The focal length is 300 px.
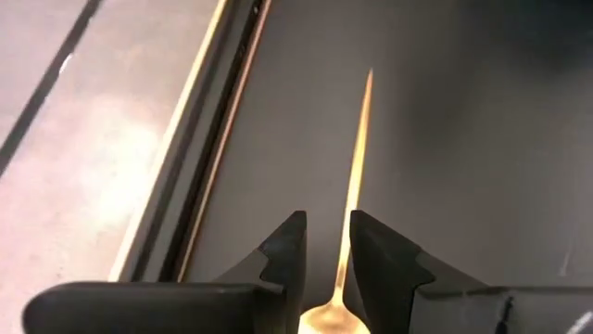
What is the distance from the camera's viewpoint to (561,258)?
0.149 meters

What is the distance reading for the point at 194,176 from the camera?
16.7cm

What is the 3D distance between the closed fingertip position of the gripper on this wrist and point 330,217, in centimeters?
5.8

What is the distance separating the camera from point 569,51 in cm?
19.4

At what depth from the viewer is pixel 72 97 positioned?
4.121ft

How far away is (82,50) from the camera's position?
1359 mm

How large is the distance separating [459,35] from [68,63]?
5.449 ft

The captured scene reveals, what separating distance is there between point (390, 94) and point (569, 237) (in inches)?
4.83

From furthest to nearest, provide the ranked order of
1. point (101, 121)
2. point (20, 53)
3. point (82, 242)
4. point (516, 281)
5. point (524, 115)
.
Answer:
point (20, 53)
point (101, 121)
point (82, 242)
point (524, 115)
point (516, 281)

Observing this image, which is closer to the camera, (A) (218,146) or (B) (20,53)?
(A) (218,146)

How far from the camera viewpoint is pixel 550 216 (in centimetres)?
15.7

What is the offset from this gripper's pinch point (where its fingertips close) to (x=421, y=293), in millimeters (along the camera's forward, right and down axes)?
(-54, 13, 4)

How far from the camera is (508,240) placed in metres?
0.154

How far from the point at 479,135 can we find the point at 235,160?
147 millimetres

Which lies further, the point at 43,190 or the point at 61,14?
the point at 61,14

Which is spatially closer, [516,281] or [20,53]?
[516,281]

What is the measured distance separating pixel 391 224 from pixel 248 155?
92 millimetres

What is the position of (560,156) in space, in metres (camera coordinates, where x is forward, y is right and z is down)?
(0.168, 0.148, -0.008)

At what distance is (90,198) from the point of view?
42.58 inches

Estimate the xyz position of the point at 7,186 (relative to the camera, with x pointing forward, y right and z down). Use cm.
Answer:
(112.5, -110.4, 6.0)

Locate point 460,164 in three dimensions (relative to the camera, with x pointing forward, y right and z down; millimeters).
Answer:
(172, 92, -3)

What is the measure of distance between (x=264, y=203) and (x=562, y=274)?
156 mm

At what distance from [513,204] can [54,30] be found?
6.494ft

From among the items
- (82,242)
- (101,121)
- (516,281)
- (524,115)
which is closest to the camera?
(516,281)

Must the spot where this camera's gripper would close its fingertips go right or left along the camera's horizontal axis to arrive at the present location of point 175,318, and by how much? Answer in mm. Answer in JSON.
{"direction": "left", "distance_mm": 25}

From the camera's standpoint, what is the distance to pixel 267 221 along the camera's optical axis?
16.8 centimetres

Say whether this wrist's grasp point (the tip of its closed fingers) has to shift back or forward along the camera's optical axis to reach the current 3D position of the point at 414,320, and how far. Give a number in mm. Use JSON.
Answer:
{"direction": "back", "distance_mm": 51}
